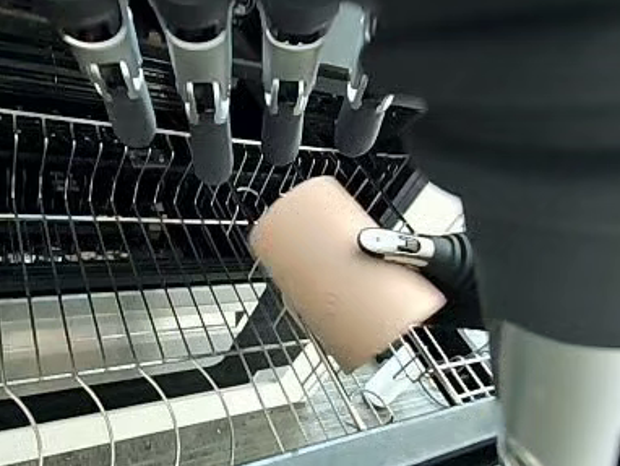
From where the camera stands, is the spot at (x=365, y=177) or the spot at (x=601, y=380) closer?
The spot at (x=601, y=380)
I wonder if the spot at (x=70, y=5) is further away from the camera than the spot at (x=523, y=387). Write 1 for yes and 0 for no.
1
What is the Euclidean distance between the spot at (x=365, y=177) and the spot at (x=594, y=375)? I need it in inches.
22.2 in
